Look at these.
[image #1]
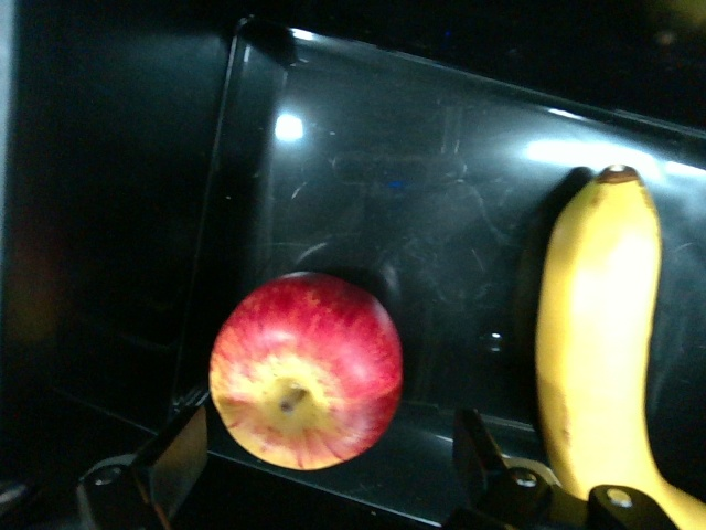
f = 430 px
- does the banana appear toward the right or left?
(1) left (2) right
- 2
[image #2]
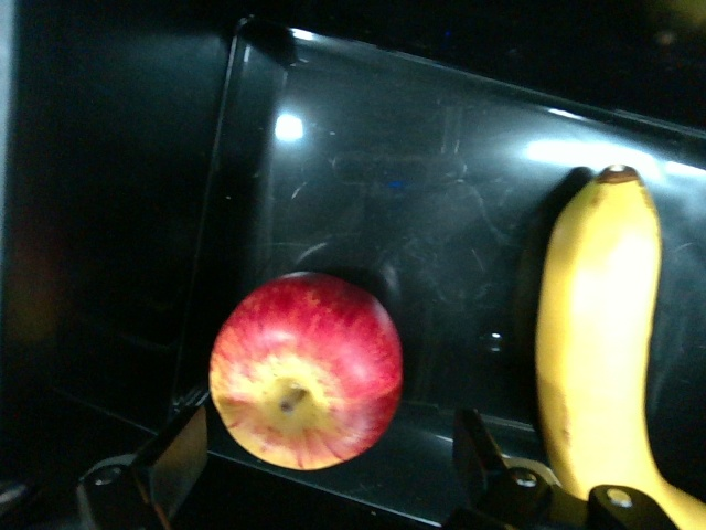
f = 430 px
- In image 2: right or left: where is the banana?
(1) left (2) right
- 2
